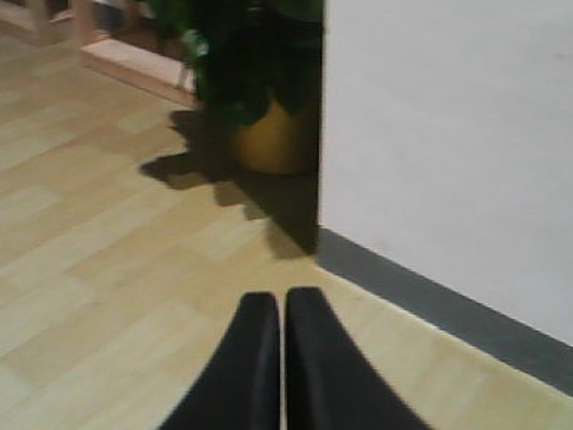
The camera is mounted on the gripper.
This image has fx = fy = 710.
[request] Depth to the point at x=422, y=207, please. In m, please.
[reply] 1.36
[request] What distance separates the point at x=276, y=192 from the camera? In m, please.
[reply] 1.88
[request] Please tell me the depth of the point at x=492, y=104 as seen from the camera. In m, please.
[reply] 1.17
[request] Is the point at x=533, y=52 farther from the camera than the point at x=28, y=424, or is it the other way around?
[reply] point at x=28, y=424
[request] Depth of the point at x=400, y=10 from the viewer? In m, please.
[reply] 1.20
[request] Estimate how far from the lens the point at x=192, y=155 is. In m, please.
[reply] 2.05
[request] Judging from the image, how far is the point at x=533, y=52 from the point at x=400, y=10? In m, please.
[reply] 0.24
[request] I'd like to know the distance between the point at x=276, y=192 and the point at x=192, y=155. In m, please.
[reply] 0.32
